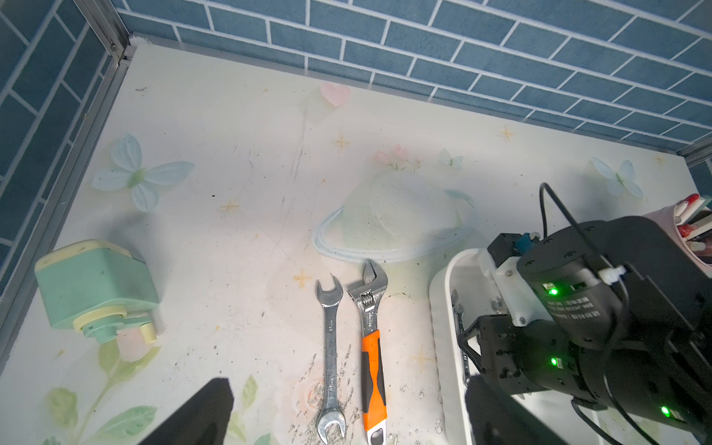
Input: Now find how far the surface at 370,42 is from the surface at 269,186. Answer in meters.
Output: 0.288
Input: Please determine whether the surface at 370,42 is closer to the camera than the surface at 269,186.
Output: no
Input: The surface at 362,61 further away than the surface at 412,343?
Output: yes
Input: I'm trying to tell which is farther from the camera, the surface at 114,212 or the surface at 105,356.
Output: surface at 114,212
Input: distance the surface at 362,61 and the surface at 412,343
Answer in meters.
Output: 0.448
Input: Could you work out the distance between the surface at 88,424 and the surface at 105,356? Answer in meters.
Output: 0.059
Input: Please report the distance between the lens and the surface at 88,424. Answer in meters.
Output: 0.250
